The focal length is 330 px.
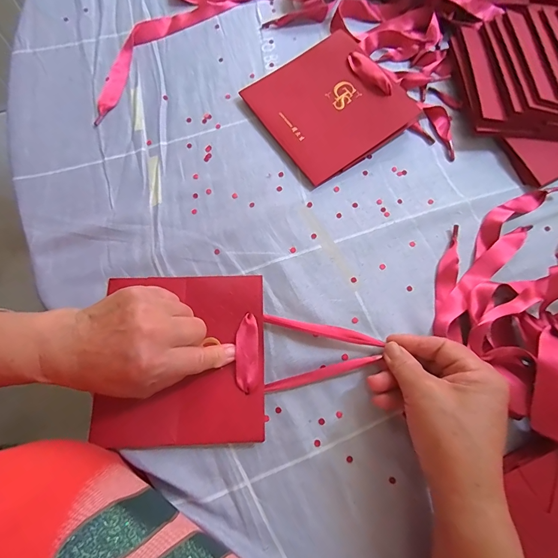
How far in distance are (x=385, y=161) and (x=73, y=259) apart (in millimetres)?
327

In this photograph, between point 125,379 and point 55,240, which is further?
point 55,240

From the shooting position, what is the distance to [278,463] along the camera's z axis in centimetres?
26.7

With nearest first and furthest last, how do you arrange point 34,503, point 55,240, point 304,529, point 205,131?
point 34,503 < point 304,529 < point 55,240 < point 205,131

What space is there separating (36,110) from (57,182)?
8.8 cm

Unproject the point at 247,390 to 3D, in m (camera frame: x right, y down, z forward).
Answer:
(-0.026, 0.091, 0.274)

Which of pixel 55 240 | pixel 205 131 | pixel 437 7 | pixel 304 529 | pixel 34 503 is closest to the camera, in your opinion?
pixel 34 503

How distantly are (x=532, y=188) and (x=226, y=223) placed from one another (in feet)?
1.071

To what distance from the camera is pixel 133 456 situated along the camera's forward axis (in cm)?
26.0

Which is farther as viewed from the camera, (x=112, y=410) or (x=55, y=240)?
(x=55, y=240)

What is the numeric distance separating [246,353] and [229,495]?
10.7cm

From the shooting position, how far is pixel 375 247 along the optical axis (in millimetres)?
327

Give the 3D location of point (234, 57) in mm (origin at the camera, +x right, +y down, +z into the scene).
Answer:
(-53, -261, 393)

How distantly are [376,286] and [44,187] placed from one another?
1.100ft

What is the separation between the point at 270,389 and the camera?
0.915 feet

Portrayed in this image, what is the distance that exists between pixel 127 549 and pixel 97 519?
25 mm

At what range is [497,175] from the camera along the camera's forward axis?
363mm

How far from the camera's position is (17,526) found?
0.177 meters

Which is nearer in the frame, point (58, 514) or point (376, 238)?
point (58, 514)

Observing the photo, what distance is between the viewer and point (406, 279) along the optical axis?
32.0 centimetres

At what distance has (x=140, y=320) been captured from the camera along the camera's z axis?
233mm

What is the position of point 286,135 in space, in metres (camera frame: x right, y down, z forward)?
(0.007, -0.151, 0.352)

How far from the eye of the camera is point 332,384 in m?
0.287
